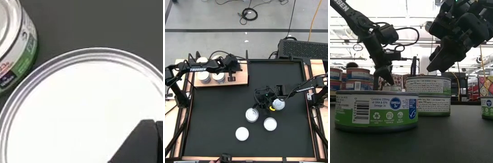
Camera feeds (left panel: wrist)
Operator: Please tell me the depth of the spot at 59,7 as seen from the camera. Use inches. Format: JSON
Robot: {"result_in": 10.7}
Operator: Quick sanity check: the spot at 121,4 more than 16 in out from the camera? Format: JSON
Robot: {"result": false}
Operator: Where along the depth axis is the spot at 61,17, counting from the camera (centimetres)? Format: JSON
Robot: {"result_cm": 26.6}
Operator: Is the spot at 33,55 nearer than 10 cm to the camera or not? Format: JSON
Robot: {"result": false}
